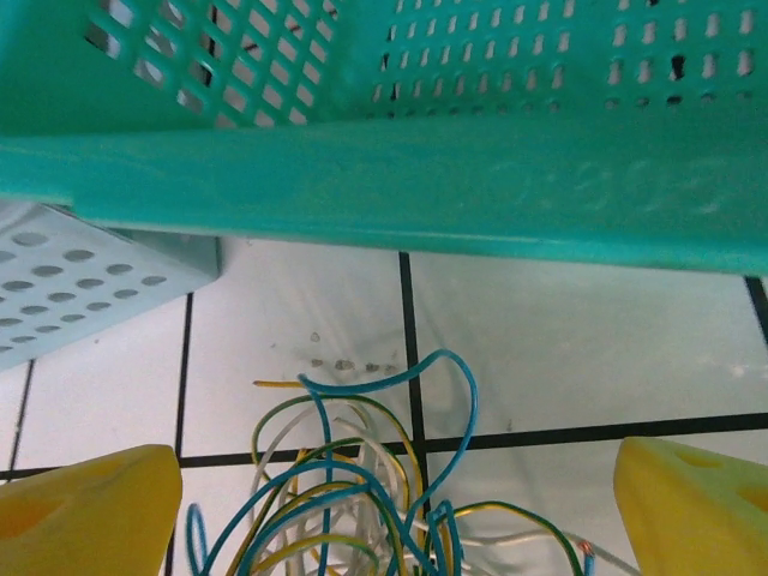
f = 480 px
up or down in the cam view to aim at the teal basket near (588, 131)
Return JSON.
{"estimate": "up"}
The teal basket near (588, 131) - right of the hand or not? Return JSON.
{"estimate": true}
